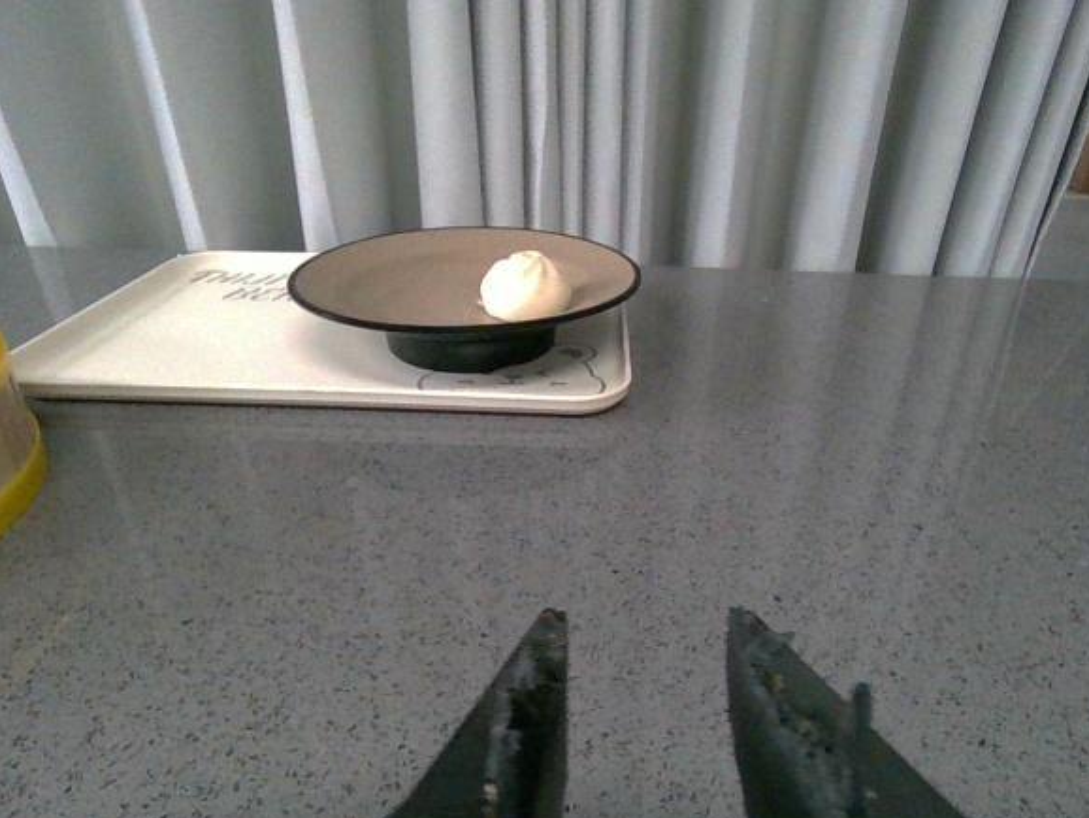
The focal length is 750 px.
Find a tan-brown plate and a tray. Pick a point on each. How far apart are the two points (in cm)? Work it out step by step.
Tan-brown plate: pixel (404, 283), depth ≈ 53.4 cm
Tray: pixel (206, 328), depth ≈ 54.1 cm
Offset across the image ≈ 14.9 cm
Depth offset = 54.1 − 53.4 = 0.7 cm
Total distance = √(offset across the image² + depth offset²) = √(14.9² + 0.7²) = 14.9 cm
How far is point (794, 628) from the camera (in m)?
0.280
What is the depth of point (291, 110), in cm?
63.2
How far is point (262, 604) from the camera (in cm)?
28.9
